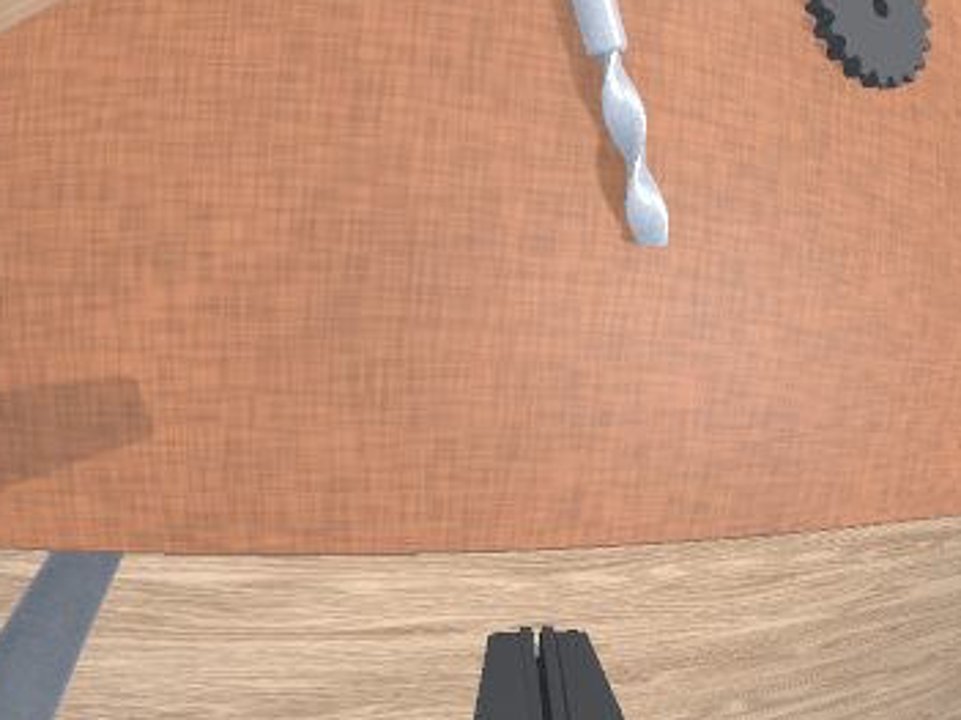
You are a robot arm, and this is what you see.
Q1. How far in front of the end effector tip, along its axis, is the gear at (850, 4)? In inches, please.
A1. 5.8 in

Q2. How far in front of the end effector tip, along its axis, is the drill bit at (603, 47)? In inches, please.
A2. 4.7 in

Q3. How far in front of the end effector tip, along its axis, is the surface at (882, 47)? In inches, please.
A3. 5.8 in

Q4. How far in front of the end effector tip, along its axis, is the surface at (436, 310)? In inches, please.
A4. 4.0 in

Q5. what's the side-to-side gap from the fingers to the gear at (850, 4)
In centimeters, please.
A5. Right 11.3 cm

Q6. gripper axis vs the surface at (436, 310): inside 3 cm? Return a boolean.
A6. True

